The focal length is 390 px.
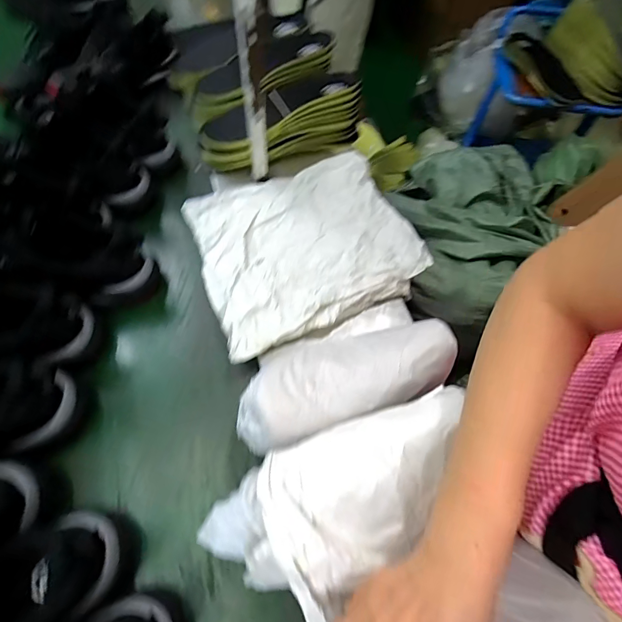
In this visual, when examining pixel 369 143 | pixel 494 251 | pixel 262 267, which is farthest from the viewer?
pixel 369 143

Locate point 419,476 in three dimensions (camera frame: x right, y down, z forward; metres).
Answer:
(0.092, 0.141, 0.332)

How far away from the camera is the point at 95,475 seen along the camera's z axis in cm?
49.8

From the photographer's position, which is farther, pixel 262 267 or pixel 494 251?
pixel 494 251

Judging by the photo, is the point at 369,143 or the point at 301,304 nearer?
the point at 301,304

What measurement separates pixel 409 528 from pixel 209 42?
1.00 m

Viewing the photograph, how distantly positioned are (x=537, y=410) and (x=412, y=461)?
0.11 metres

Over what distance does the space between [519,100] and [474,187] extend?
32.9cm

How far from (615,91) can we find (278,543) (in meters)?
1.43

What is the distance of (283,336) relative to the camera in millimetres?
539

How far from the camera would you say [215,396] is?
0.56 m

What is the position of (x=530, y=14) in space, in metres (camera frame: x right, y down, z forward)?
(0.674, -0.911, 1.197)

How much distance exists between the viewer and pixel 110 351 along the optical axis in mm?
591

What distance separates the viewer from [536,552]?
0.35 metres

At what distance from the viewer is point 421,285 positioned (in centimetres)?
82.6

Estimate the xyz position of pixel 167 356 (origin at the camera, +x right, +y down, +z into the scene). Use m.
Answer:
(-0.219, 0.069, 0.594)

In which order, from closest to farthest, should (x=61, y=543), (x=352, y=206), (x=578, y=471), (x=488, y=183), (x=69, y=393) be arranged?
(x=578, y=471) → (x=61, y=543) → (x=69, y=393) → (x=352, y=206) → (x=488, y=183)

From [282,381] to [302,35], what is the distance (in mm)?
707

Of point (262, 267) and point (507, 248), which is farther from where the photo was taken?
point (507, 248)

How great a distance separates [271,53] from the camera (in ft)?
2.57

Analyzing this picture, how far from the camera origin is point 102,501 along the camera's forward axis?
48.1cm

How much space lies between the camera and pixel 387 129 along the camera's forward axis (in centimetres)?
198.3

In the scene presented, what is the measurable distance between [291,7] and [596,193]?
1.20 meters
